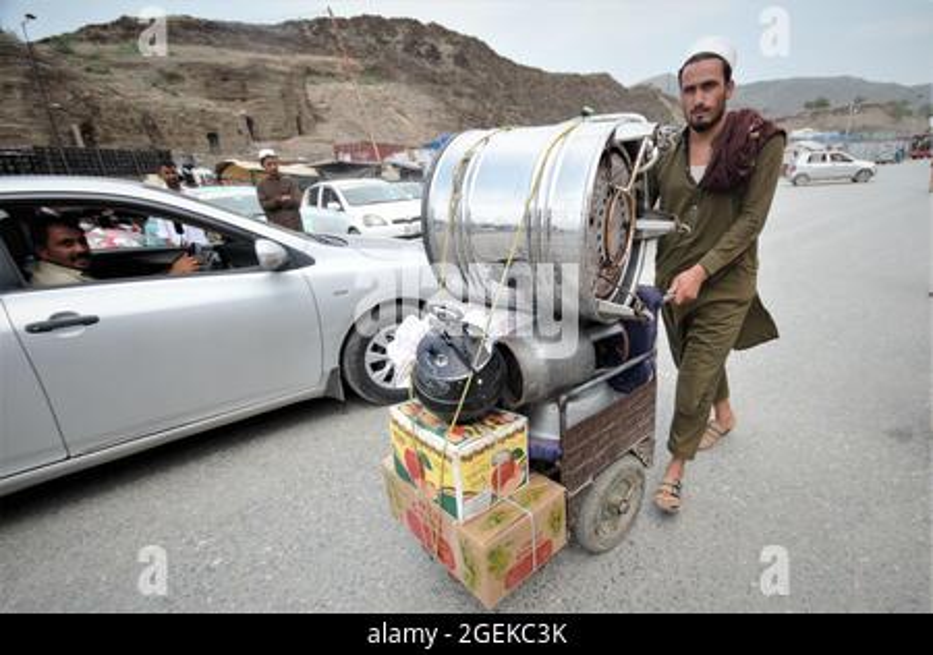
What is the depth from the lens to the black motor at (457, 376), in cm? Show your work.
Opposite edges: (463, 328), (463, 424)
True size across the line of sight ≈ 30.8 cm
Size in the image = 424 - 328 = 96 px
Focal length ≈ 460 px
Distance = focal length · true size / size in the image = 460 · 30.8 / 96 = 147.6 cm
